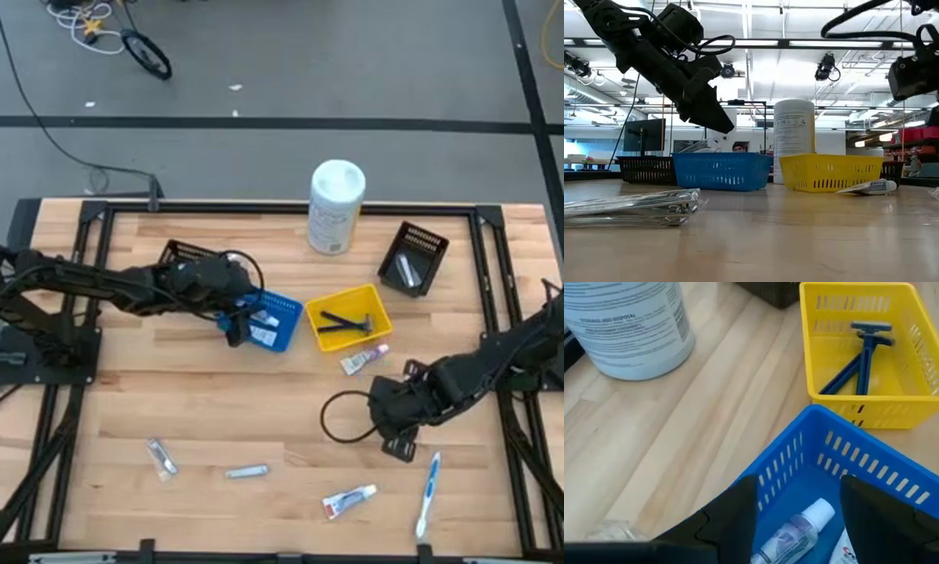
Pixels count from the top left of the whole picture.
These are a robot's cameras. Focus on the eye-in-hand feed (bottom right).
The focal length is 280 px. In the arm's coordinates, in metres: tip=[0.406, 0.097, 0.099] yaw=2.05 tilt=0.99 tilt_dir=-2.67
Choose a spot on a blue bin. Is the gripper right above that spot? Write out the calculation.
Blue bin: at (876, 469)
Where the gripper would land: (791, 548)
Offset right in the image ≈ 0.057 m
Offset up in the image ≈ 0.047 m
Image right, in the arm's axes = (cos(yaw), sin(yaw)) = (cos(2.05), sin(2.05)) = (-0.461, 0.887)
Image up, in the arm's axes = (-sin(yaw), cos(yaw)) = (-0.887, -0.461)
Move = offset right * image right + offset up * image up = 0.057 * (-0.461, 0.887) + 0.047 * (-0.887, -0.461) = (-0.068, 0.029) m
Target = tip + move = (0.406, 0.097) + (-0.068, 0.029) = (0.338, 0.126) m
Length of the move = sqrt((-0.068)^2 + 0.029^2) = 0.074 m
Lined up (within 0.02 m)? 0.074 >= 0.02, so no
